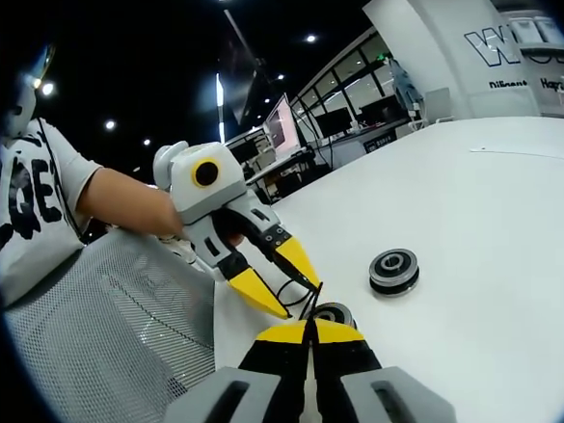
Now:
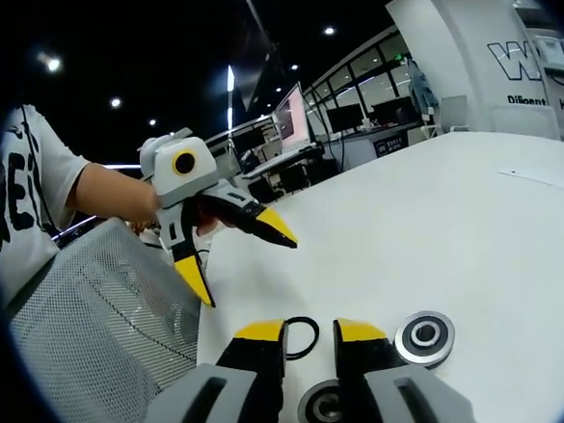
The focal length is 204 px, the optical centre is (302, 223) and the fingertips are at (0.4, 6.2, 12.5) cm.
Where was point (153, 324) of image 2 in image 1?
[170, 314]
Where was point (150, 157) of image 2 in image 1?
[166, 167]
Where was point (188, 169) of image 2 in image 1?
[210, 180]
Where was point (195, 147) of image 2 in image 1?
[217, 155]
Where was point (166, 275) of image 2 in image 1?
[184, 271]
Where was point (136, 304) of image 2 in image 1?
[154, 297]
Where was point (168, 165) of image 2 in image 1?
[187, 176]
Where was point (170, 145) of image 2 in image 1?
[187, 153]
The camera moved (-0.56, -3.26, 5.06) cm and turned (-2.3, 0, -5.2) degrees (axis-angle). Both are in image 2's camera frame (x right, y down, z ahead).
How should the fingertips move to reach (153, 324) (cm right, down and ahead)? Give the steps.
Same point in image 1: (170, 314)
Lens distortion: too large to triangulate
Depth by eye ≈ 17.1 cm
Right of the camera ≈ -17.5 cm
Down from the camera ≈ 11.9 cm
Offset = (right, down, depth) − fingertips = (-17.5, 11.9, 17.1) − (0.4, 6.2, 12.5) = (-17.9, 5.7, 4.6) cm
Is that point where the fingertips would close? no
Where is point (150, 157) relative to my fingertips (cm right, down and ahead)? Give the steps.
Same point in image 1: (166, 167)
Lens distortion: too large to triangulate
Depth by eye ≈ 17.6 cm
Right of the camera ≈ -17.2 cm
Down from the camera ≈ -7.5 cm
Offset = (right, down, depth) − fingertips = (-17.2, -7.5, 17.6) − (0.4, 6.2, 12.5) = (-17.6, -13.7, 5.1) cm
Is that point where the fingertips would close? no
